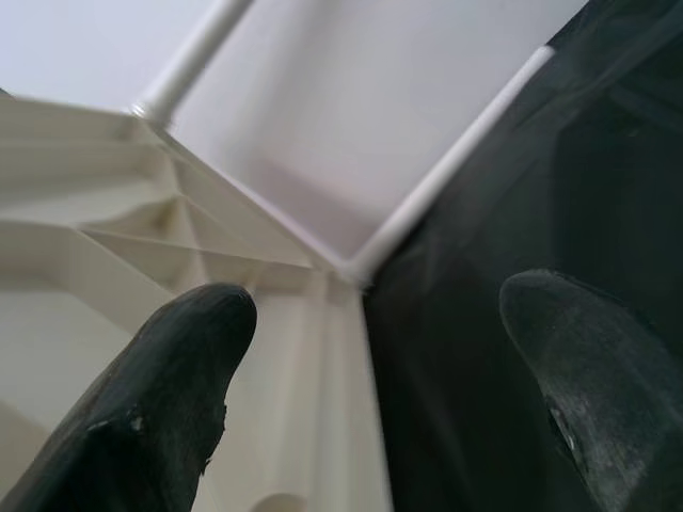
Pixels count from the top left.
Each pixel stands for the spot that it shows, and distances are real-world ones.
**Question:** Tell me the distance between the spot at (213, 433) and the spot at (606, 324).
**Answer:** roughly 7.0 centimetres

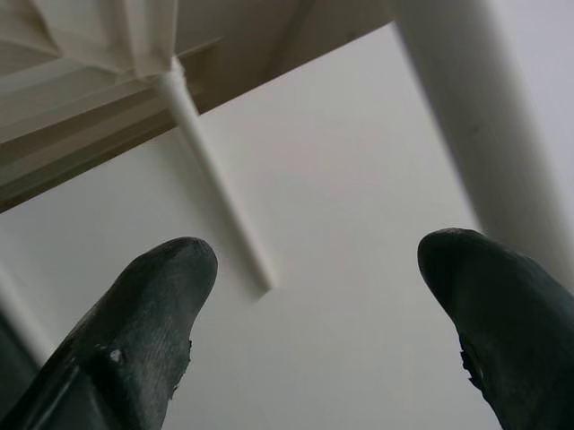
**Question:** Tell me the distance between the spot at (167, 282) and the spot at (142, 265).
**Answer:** roughly 0.8 centimetres

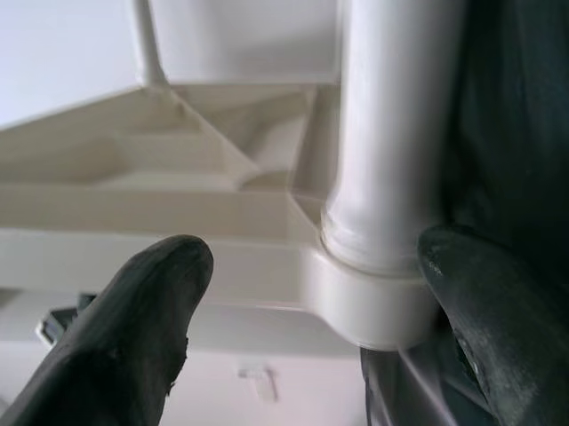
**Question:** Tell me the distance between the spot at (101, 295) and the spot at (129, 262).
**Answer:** roughly 1.0 centimetres

